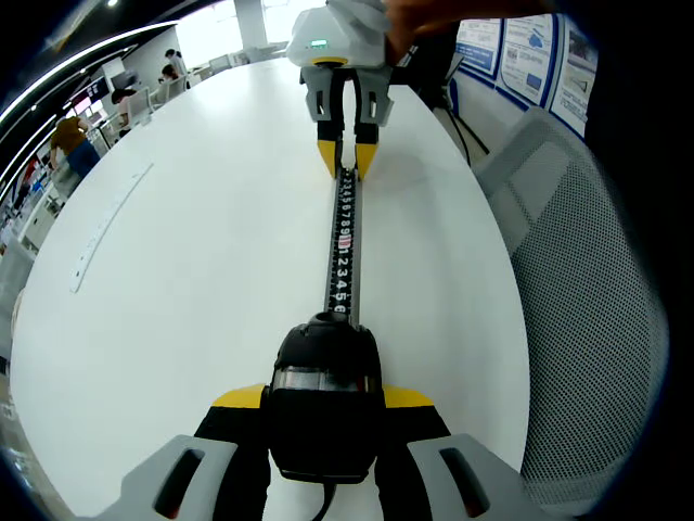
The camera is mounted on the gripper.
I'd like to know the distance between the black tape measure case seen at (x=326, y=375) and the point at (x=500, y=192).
339mm
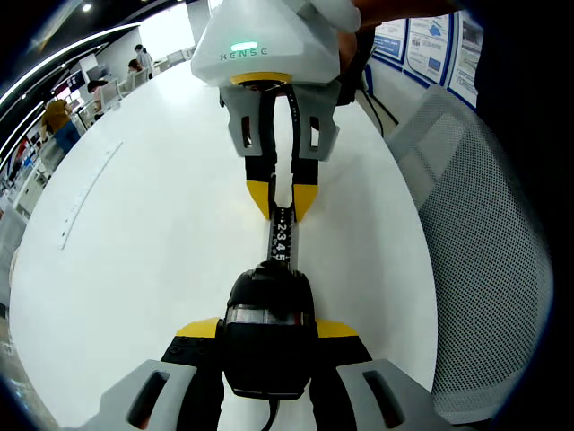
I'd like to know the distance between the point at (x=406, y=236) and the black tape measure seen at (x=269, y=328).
189mm
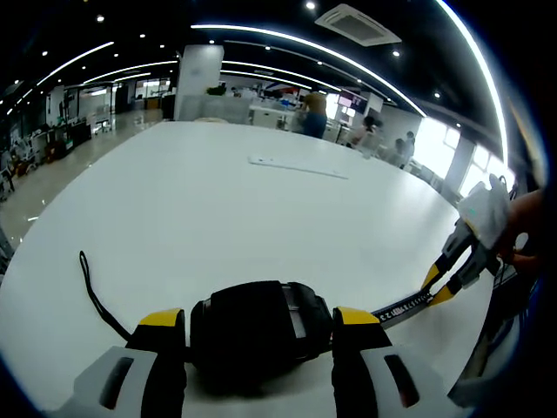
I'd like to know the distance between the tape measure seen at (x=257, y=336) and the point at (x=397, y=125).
6771mm
